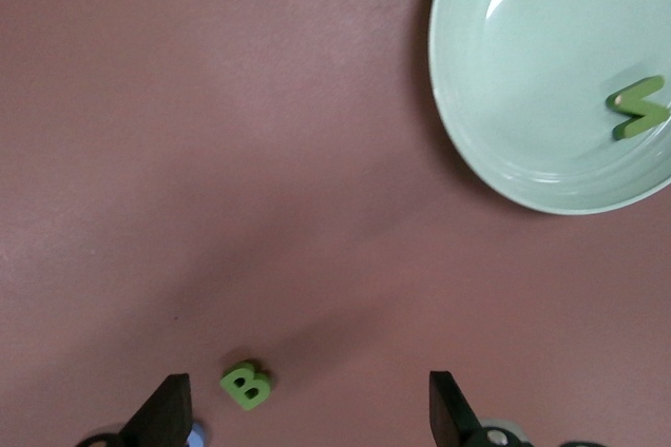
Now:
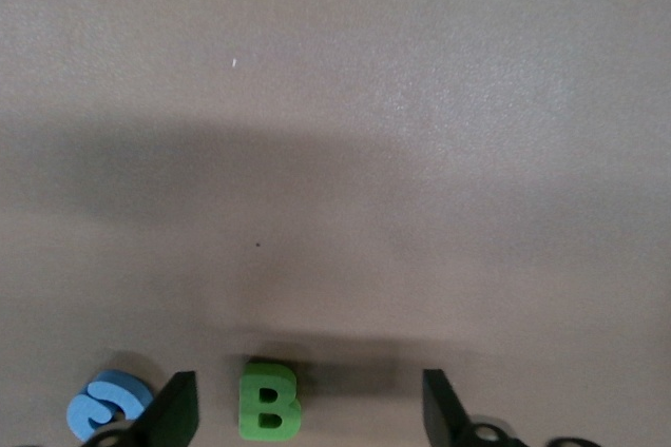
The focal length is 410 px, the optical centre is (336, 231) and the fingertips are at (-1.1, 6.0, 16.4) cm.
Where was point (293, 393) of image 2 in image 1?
[253, 373]
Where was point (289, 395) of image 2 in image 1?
[251, 377]
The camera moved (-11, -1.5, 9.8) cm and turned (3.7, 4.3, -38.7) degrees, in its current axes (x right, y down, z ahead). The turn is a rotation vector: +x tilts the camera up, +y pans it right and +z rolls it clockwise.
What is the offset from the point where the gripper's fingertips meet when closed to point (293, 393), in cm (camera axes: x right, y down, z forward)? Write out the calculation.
Same point in image 1: (253, 373)
Lens distortion: small
Corrected for the turn = (253, 373) rotated by (-3.7, -4.3, 38.7) degrees = (137, 307)
Shift in x = 137 - 293 = -156 px
Pixels from centre = 137 - 336 = -199 px
Depth = (focal length * move right - pixels from centre * move ahead) / shift = (410 * (-11) - (-199) * 9.8) / (-156) = (-4510 - (-1950.2)) / (-156) = -2559.8 / (-156) = 16.4 cm
Right of the camera = (x - centre x) * depth / focal length = (293 - 336) * 16.4 / 410 = -1.7 cm
Down from the camera = (y - centre y) * depth / focal length = (393 - 231) * 16.4 / 410 = 6.5 cm
From the fingertips = (right, down, depth) - fingertips = (-1.7, 6.5, 16.4) - (-1.1, 6.0, 16.4) = (-0.6, 0.5, 0.0) cm
Between the fingers? yes
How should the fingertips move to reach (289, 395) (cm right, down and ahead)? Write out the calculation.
Same point in image 1: (251, 377)
Lens distortion: small
Corrected for the turn = (251, 377) rotated by (-3.7, -4.3, 38.7) degrees = (133, 309)
Shift in x = 133 - 289 = -156 px
Pixels from centre = 133 - 336 = -203 px
Depth = (focal length * move right - pixels from centre * move ahead) / shift = (410 * (-11) - (-203) * 9.8) / (-156) = (-4510 - (-1989.4)) / (-156) = -2520.6 / (-156) = 16.2 cm
Right of the camera = (x - centre x) * depth / focal length = (289 - 336) * 16.2 / 410 = -1.9 cm
Down from the camera = (y - centre y) * depth / focal length = (395 - 231) * 16.2 / 410 = 6.5 cm
From the fingertips = (right, down, depth) - fingertips = (-1.9, 6.5, 16.2) - (-1.1, 6.0, 16.4) = (-0.8, 0.5, -0.2) cm
Between the fingers? yes
